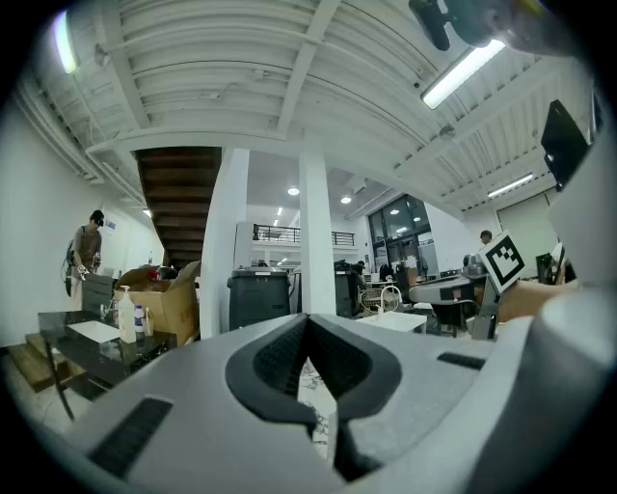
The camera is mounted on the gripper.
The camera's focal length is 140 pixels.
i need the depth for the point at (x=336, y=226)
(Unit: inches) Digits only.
287.0

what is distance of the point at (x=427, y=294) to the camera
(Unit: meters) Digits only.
0.185

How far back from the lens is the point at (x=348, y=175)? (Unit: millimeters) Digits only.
5129

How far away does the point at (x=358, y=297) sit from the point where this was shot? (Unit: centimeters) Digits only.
194.8

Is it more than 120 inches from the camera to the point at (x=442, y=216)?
yes

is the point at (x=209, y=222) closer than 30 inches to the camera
no

